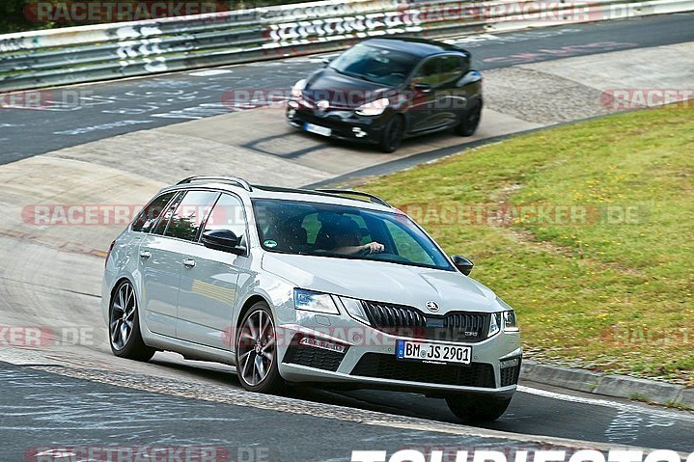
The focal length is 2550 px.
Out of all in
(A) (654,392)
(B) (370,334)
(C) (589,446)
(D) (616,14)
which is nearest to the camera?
(C) (589,446)

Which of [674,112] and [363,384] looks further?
[674,112]

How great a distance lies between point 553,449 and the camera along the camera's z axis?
14.0 meters

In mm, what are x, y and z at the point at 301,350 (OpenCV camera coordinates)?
(-311, 822, 17512)

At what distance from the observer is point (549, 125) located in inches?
1971

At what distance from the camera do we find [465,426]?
55.6ft

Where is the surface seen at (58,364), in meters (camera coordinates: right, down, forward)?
(-2.09, 0.97, 18.51)

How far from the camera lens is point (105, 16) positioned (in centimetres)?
6983

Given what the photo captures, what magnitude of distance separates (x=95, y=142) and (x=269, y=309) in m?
25.8

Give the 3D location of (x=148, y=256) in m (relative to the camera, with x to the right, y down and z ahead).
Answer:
(-1.71, 0.22, 21.93)

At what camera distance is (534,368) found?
23.5 metres

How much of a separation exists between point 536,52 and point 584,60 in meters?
2.56

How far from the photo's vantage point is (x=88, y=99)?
2003 inches

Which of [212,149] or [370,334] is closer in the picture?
[370,334]

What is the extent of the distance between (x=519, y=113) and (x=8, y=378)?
35472 mm

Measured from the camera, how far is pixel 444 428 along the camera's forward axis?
51.1 ft

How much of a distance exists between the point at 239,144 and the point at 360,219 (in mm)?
24017

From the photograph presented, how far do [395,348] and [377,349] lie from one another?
128 mm

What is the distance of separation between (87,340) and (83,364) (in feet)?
17.8

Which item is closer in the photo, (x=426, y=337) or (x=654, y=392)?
(x=426, y=337)

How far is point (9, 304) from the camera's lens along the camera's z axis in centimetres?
2660

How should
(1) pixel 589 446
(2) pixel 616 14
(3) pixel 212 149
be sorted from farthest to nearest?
(2) pixel 616 14, (3) pixel 212 149, (1) pixel 589 446

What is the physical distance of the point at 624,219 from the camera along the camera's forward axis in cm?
3422
